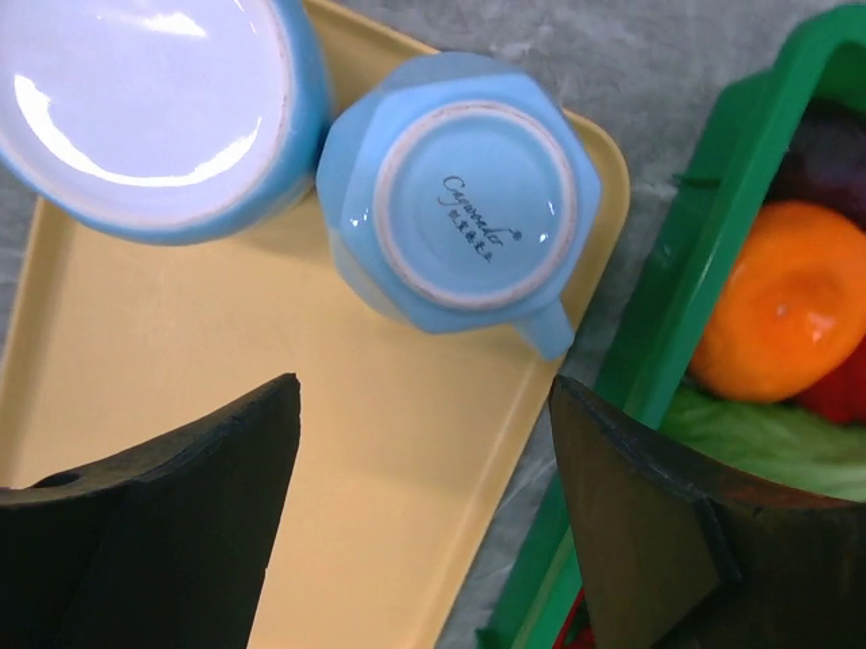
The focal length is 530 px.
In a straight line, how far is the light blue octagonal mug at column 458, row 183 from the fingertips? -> 2.3 inches away.
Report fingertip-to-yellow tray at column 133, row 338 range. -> Approximately 5.8 inches.
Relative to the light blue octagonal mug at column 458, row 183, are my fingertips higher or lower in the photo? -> The fingertips are lower in the photo.
